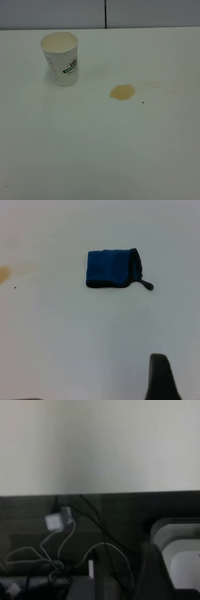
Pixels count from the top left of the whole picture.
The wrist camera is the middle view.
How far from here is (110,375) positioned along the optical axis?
0.455 metres

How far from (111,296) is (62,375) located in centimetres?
19.2

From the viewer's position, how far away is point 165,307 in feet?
1.732

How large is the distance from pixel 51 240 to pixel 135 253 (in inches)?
8.83

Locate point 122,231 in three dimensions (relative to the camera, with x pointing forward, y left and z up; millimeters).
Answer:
(667, -59, 181)

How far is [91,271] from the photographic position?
0.575 m

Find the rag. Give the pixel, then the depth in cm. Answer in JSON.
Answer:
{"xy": [111, 268], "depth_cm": 57.5}

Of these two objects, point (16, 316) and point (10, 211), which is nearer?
point (16, 316)

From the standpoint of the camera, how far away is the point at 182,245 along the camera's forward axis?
0.626 metres

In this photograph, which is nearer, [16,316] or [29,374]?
[29,374]

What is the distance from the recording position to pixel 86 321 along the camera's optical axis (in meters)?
0.520

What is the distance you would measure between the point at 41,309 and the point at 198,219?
1.551ft

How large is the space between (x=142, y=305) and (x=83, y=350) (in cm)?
15.5

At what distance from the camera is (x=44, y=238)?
66.3 centimetres

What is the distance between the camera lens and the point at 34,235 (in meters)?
0.672

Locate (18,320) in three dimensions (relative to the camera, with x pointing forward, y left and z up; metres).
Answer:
(0.531, 0.167, -0.042)

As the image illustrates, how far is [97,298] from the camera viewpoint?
0.550 metres

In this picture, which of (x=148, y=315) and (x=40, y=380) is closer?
(x=40, y=380)
